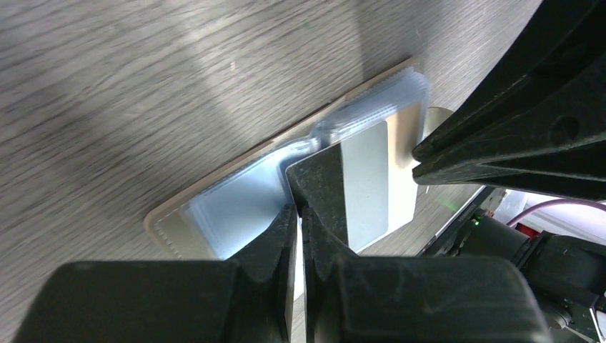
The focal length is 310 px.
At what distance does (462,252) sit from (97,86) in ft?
1.276

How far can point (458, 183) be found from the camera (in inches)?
6.02

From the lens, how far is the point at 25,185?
8.3 cm

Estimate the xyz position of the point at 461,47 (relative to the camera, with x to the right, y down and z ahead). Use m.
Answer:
(0.103, -0.082, 0.200)

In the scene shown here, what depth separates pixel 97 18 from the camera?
0.077 metres

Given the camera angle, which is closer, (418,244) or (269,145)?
(269,145)

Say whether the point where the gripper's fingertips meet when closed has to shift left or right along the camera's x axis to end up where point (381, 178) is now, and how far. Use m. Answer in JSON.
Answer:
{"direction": "right", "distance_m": 0.045}

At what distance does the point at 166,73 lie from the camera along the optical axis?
0.306ft

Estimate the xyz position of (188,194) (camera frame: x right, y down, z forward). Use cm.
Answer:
(-4.4, 0.8, 11.7)

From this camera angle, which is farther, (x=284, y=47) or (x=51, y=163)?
(x=284, y=47)

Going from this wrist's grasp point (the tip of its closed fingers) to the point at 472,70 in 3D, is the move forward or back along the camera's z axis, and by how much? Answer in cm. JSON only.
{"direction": "forward", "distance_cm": 7.5}

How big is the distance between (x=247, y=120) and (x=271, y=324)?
7.8 cm

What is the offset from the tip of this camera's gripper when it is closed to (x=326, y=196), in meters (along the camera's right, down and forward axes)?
(0.014, -0.007, 0.001)

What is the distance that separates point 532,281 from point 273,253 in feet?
1.067

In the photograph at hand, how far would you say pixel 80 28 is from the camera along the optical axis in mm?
76

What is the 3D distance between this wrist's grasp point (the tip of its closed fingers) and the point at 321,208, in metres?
0.012

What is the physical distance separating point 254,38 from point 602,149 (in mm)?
132

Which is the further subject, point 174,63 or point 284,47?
point 284,47

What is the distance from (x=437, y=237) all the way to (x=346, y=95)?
0.879ft

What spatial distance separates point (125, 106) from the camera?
9.0 cm

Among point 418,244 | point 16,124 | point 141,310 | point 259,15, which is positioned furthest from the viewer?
point 418,244

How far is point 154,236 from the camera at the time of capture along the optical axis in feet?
0.378

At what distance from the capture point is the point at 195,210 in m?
0.121

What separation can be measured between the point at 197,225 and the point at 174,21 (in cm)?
7.4

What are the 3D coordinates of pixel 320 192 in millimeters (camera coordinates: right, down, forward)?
(8, 9, 147)

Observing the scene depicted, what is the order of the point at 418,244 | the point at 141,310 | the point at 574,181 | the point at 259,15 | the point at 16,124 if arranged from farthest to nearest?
the point at 418,244, the point at 574,181, the point at 259,15, the point at 16,124, the point at 141,310

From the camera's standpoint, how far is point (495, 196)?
1.323 ft
